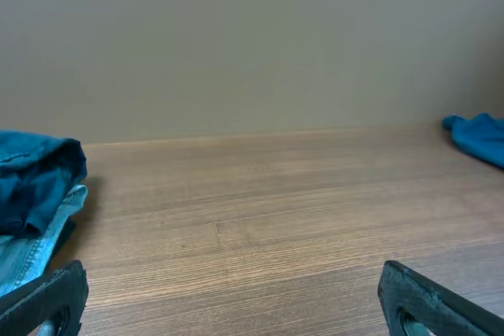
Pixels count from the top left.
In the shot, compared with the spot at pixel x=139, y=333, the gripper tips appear higher.
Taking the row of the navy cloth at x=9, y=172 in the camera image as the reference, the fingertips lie below it.
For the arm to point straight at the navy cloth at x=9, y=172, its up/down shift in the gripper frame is 2.5 inches down.
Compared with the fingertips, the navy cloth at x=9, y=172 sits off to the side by 8.9 inches left.
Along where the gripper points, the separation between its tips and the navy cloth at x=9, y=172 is 7.8 inches.
